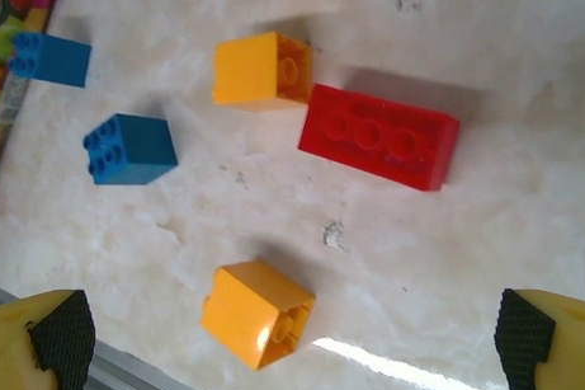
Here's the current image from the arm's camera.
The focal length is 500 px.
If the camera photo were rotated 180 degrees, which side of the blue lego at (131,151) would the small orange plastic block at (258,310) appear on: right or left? left
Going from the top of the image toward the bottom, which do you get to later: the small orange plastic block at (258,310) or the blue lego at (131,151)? the small orange plastic block
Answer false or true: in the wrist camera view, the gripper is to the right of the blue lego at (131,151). true
